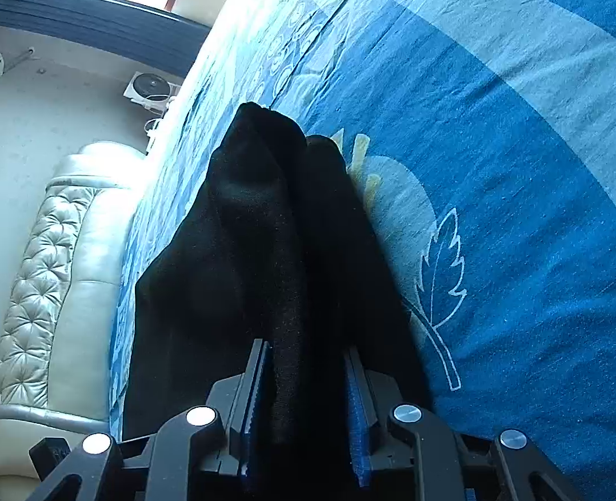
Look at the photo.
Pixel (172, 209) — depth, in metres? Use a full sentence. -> Looking through the camera, pixel (172, 209) is about 0.606 metres away.
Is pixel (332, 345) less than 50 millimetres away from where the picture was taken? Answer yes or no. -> No
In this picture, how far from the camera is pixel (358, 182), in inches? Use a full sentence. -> Pixel (358, 182) appears at a camera distance of 6.0 inches.
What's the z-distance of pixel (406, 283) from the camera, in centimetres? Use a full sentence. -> The depth of pixel (406, 283) is 11.5 centimetres.
